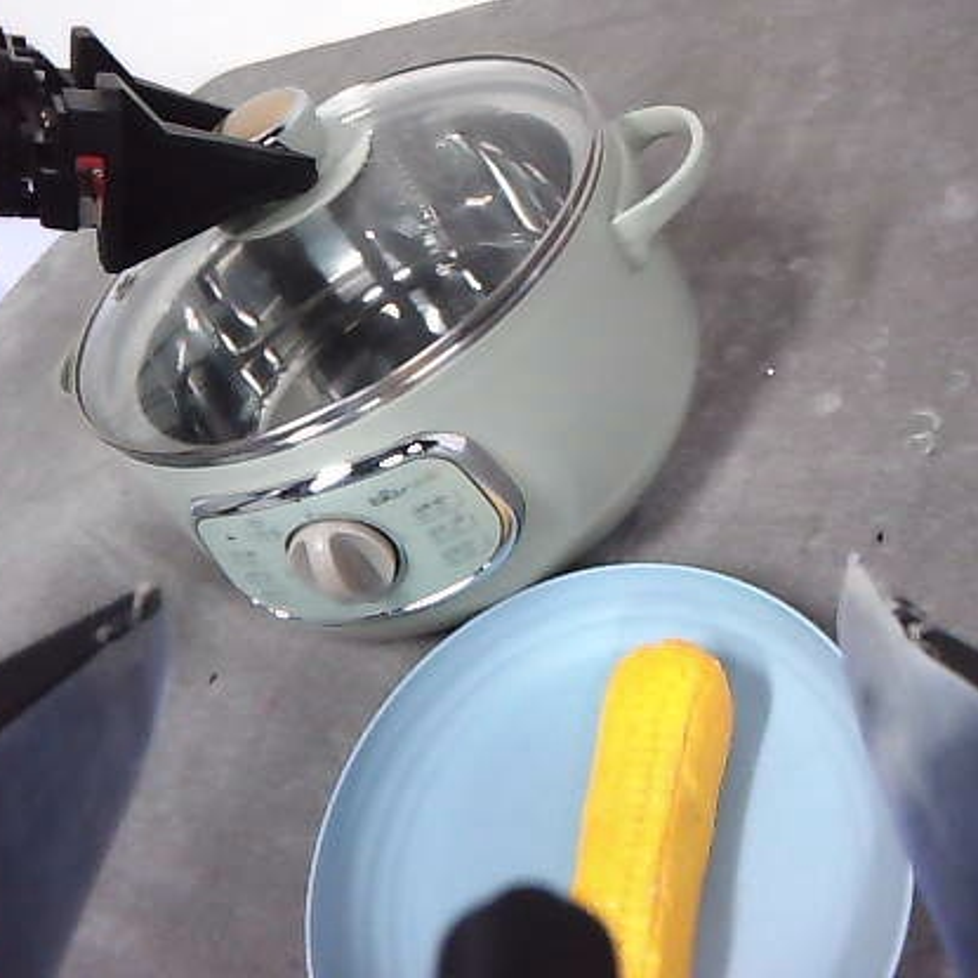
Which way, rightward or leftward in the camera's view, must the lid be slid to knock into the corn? rightward
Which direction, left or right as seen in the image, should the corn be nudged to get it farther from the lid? right
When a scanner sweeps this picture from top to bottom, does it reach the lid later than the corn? no
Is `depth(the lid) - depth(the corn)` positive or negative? positive
